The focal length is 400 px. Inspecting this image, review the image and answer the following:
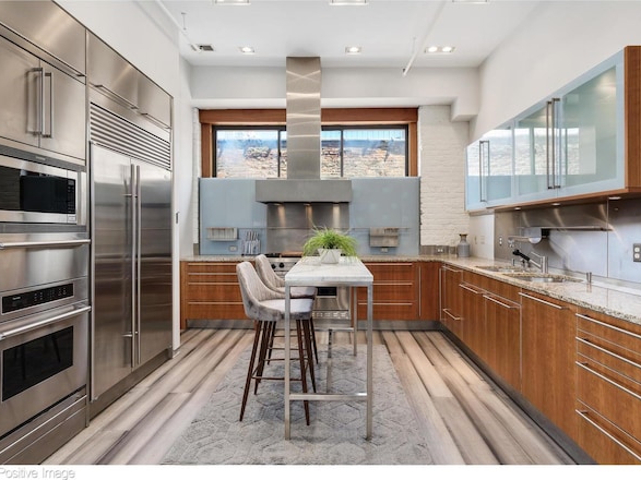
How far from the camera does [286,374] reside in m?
2.35

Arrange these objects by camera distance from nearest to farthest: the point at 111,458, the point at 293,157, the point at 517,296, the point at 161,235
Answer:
the point at 111,458
the point at 517,296
the point at 161,235
the point at 293,157

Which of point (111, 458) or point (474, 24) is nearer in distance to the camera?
point (111, 458)

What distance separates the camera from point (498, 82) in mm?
4560

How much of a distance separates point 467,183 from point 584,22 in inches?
75.4

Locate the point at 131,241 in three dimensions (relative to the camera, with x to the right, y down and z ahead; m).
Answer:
(-1.46, 0.01, 3.11)

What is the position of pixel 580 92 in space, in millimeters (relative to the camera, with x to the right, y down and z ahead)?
(1533, -873, 2369)

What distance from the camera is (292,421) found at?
2574 mm

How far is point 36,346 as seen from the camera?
83.1 inches

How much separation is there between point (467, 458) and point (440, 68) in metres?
4.63

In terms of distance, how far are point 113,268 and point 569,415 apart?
9.72 feet

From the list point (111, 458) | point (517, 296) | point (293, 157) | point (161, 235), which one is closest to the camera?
point (111, 458)

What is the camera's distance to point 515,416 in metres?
2.65

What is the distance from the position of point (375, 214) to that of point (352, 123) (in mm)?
1324

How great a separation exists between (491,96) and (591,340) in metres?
3.65

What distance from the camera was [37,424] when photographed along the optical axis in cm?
210

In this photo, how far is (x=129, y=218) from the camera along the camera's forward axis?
308 cm

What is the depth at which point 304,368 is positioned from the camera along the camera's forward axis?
259 cm

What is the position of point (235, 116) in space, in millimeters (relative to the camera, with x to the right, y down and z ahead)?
(-1210, -1760, 5713)

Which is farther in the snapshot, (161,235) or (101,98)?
(161,235)

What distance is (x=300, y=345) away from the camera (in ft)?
8.73

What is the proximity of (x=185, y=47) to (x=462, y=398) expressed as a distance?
4.66 meters
